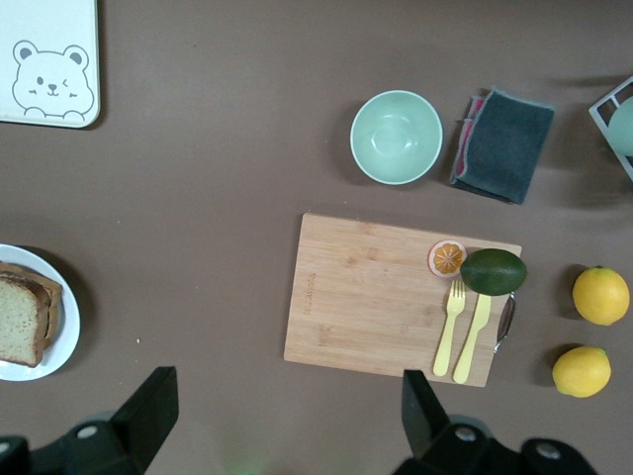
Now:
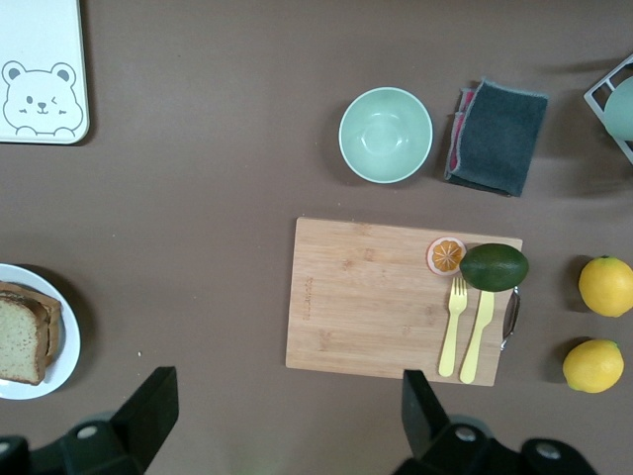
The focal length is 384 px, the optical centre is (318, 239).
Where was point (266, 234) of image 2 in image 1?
[271, 228]
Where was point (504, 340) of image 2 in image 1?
[498, 343]
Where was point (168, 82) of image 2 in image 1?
[182, 72]
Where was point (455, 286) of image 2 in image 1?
[454, 288]
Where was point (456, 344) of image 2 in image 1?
[451, 345]
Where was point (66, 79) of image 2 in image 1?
[79, 62]
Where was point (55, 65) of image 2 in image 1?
[68, 48]
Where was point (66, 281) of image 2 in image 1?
[68, 265]
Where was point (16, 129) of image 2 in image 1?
[24, 109]
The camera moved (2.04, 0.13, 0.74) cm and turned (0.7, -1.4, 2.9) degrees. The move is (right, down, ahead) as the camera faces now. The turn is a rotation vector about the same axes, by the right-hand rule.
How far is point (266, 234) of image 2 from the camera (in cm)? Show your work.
In image 1: (271, 228)
Lens distortion: small
With the camera's turn undone = (271, 228) rotated by (-0.7, 1.4, -2.9) degrees = (280, 235)
Disparity in x = 280 − 266 = 14 px
Pixels from centre = 280 − 318 = -38 px
Depth = (focal length × move right − pixels from centre × move ahead) ÷ disparity = (384 × 2.04 − (-38) × 0.74) ÷ 14 = (783.36 − (-28.12)) ÷ 14 = 811.48 ÷ 14 = 58.0 cm
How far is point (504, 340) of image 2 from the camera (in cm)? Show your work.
In image 1: (498, 343)
Lens distortion: small
With the camera's turn undone = (498, 343) rotated by (-0.7, 1.4, -2.9) degrees = (515, 340)
Disparity in x = 515 − 504 = 11 px
Pixels from centre = 515 − 318 = 197 px
Depth = (focal length × move right − pixels from centre × move ahead) ÷ disparity = (384 × 2.04 − 197 × 0.74) ÷ 11 = (783.36 − 145.78) ÷ 11 = 637.58 ÷ 11 = 58.0 cm
